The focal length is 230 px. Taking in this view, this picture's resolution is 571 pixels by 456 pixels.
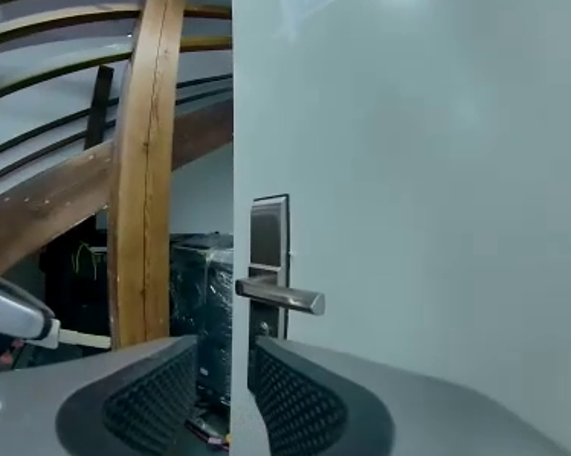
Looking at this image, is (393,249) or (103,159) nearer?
(393,249)

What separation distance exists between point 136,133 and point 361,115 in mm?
619

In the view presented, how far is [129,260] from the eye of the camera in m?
0.532

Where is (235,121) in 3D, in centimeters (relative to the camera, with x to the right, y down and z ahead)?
(-9.3, -21.5, 43.1)

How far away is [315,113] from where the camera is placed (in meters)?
0.314

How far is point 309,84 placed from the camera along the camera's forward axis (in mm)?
320

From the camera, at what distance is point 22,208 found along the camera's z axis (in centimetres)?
39.3

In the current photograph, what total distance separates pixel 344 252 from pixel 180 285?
43.66 inches

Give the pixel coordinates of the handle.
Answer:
[277, 293]

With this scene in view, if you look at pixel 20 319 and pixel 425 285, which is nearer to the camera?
pixel 20 319

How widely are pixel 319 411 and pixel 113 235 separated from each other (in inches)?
26.88

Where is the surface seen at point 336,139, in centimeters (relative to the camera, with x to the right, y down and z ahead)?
(6.9, -11.3, 29.4)

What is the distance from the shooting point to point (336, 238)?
0.292 metres

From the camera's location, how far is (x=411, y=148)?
236mm

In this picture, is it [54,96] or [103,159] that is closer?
[103,159]

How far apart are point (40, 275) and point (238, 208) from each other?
4.100ft

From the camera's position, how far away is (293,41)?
0.337m

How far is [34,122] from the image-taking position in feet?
3.431
